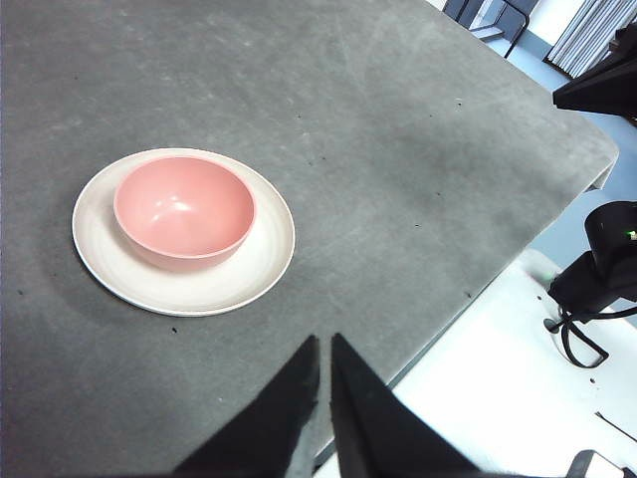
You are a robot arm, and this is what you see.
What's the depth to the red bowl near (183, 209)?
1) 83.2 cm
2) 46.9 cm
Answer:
2)
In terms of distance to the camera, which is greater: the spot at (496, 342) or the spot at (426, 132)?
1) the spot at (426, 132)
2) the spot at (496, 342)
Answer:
1)
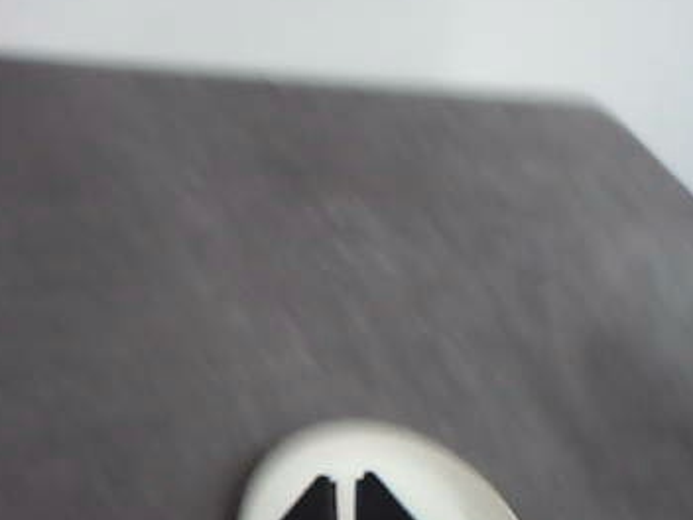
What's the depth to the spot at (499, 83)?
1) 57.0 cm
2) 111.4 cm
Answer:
2)
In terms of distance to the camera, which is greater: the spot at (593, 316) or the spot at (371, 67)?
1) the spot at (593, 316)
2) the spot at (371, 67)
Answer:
2)
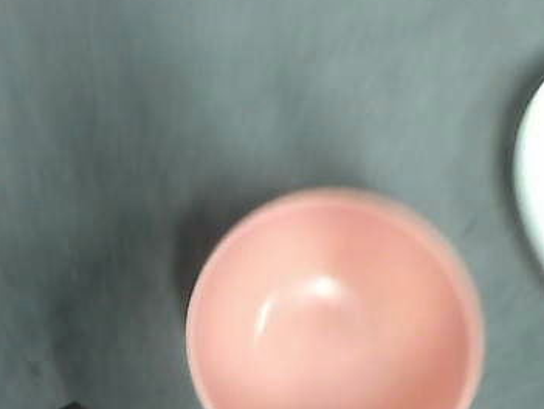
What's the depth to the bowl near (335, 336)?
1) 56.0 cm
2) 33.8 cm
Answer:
2)
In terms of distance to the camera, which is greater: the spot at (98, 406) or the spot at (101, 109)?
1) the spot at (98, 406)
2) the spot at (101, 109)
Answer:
2)
